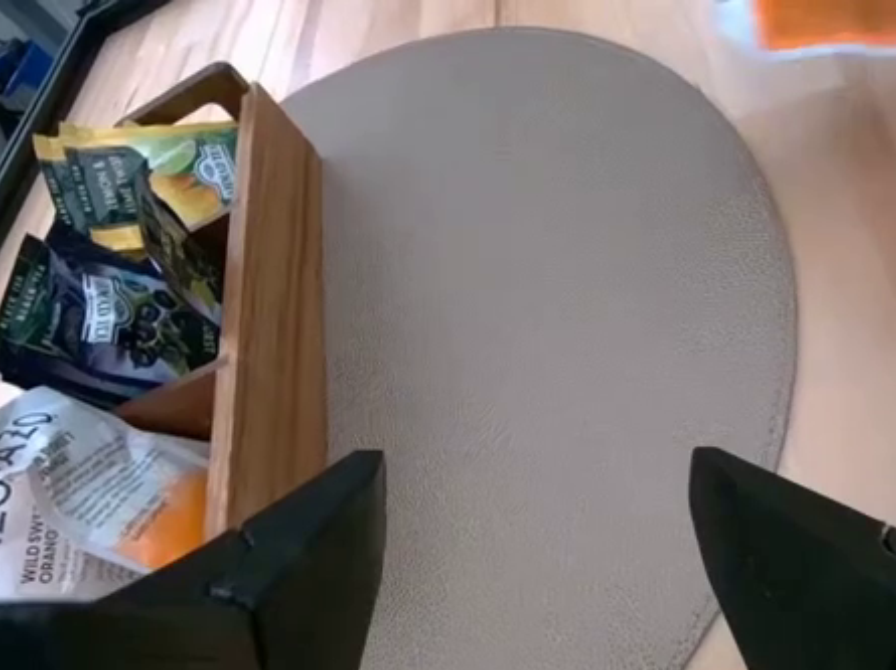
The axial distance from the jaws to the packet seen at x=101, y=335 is 4.7 inches.
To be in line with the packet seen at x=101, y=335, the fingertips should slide 5.7 inches left.
